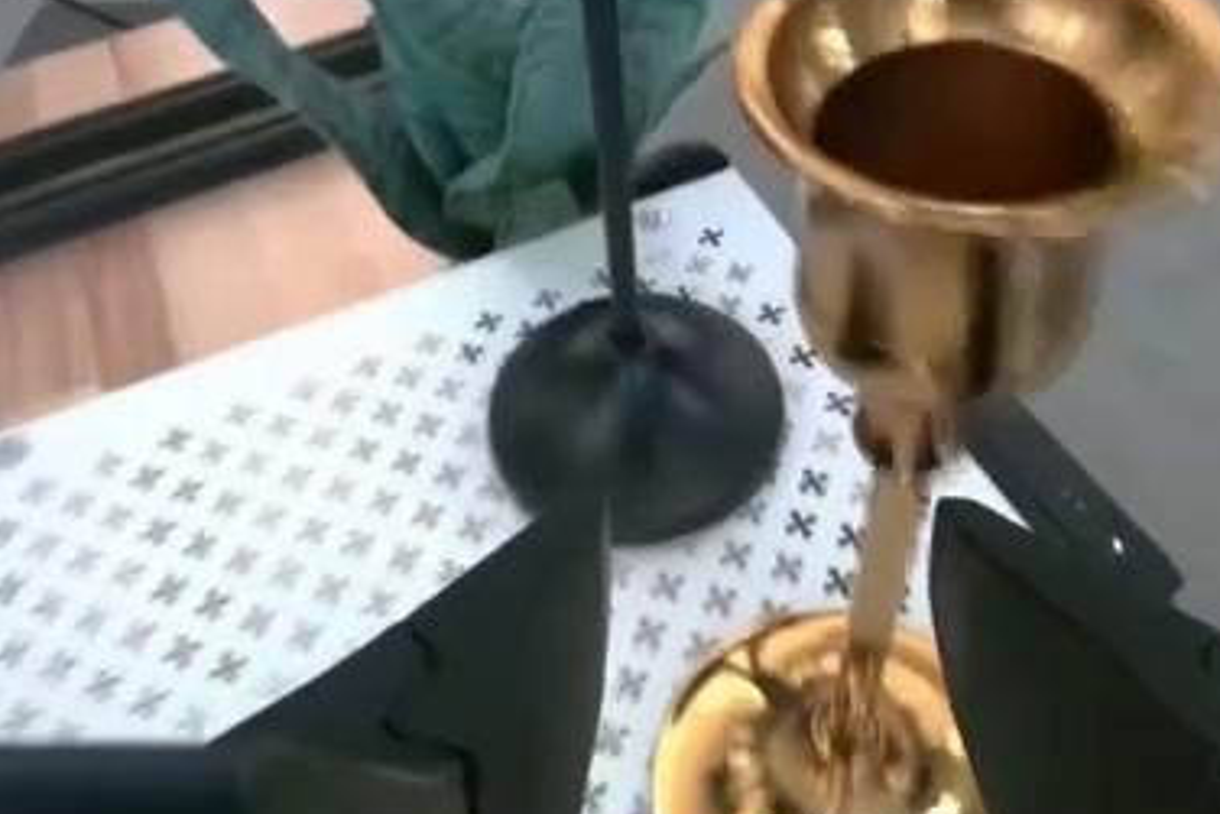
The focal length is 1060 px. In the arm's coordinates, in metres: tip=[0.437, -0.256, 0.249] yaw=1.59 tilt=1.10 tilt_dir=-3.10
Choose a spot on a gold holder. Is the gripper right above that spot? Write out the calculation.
Gold holder: pixel (991, 79)
Going straight down, the gripper lands at: (774, 536)
Offset right in the image ≈ 0.016 m
Offset up in the image ≈ 0.010 m
Image right, in the arm's axes = (cos(yaw), sin(yaw)) = (cos(1.59), sin(1.59)) = (-0.019, 1.000)
Image up, in the arm's axes = (-sin(yaw), cos(yaw)) = (-1.000, -0.019)
Move = offset right × image right + offset up × image up = 0.016 × (-0.019, 1.000) + 0.010 × (-1.000, -0.019) = (-0.010, 0.016) m
New position = tip + move = (0.437, -0.256) + (-0.010, 0.016) = (0.427, -0.240) m
Length of the move = √((-0.010)² + 0.016²) = 0.019 m
Lined up (within 0.02 m)? 0.019 < 0.02, so yes
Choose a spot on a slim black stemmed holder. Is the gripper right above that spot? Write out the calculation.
Slim black stemmed holder: pixel (640, 413)
Going straight down, the gripper lands at: (774, 536)
Offset right in the image ≈ -0.021 m
Offset up in the image ≈ 0.084 m
Image right, in the arm's axes = (cos(yaw), sin(yaw)) = (cos(1.59), sin(1.59)) = (-0.019, 1.000)
Image up, in the arm's axes = (-sin(yaw), cos(yaw)) = (-1.000, -0.019)
Move = offset right × image right + offset up × image up = -0.021 × (-0.019, 1.000) + 0.084 × (-1.000, -0.019) = (-0.084, -0.023) m
New position = tip + move = (0.437, -0.256) + (-0.084, -0.023) = (0.353, -0.279) m
Length of the move = √((-0.084)² + (-0.023)²) = 0.087 m
Lined up (within 0.02 m)? 0.087 ≥ 0.02, so no
